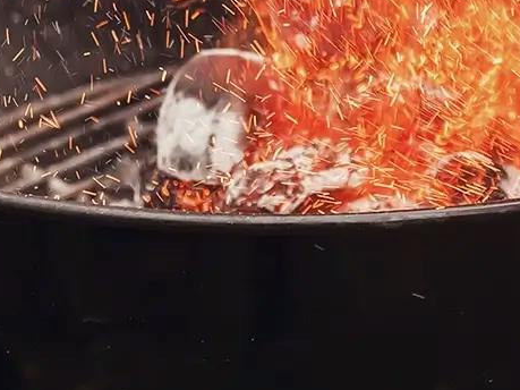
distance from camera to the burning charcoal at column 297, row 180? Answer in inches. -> 41.3 inches
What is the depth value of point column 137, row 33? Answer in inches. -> 47.7 inches
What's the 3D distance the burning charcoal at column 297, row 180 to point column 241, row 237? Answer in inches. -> 10.6 inches
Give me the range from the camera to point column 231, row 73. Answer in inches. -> 44.7 inches
